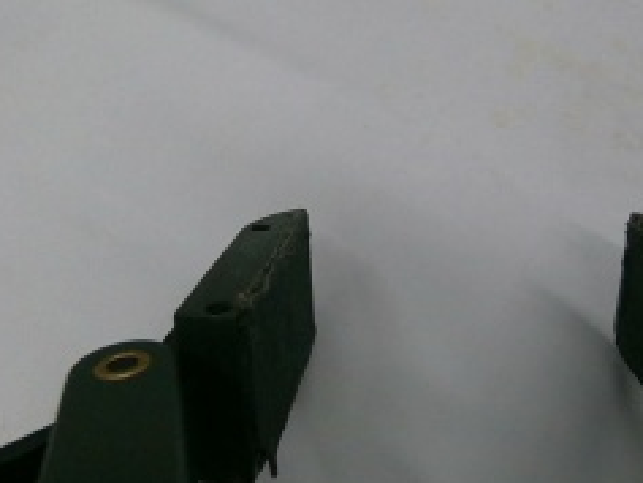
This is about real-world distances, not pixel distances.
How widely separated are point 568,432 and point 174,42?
13.3cm

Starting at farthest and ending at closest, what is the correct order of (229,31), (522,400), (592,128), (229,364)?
(229,31)
(592,128)
(522,400)
(229,364)

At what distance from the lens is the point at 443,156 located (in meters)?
0.137

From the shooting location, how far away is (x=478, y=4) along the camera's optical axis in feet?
0.534

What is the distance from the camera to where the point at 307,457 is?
4.01 inches

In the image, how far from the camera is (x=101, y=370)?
0.227 ft

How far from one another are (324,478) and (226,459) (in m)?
0.036

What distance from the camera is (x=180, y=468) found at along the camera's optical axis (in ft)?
0.179

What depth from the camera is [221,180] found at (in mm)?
138

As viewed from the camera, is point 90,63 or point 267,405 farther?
point 90,63

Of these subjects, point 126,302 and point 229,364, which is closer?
point 229,364

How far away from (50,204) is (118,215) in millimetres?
15

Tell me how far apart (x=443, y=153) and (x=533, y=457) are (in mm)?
70

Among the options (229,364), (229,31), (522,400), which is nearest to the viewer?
(229,364)

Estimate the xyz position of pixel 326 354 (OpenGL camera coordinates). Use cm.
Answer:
(0.1, -2.0, -10.5)

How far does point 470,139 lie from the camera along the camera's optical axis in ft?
0.456

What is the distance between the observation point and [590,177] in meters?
0.132

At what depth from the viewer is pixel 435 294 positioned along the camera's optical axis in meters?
0.120

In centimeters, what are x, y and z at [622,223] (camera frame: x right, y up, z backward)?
(6.8, 0.4, -12.5)

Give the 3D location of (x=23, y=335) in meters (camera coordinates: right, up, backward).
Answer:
(-0.056, -0.018, -0.124)

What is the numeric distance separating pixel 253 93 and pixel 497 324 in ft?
0.267

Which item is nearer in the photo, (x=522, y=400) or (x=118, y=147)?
(x=522, y=400)

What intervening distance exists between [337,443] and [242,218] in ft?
0.174
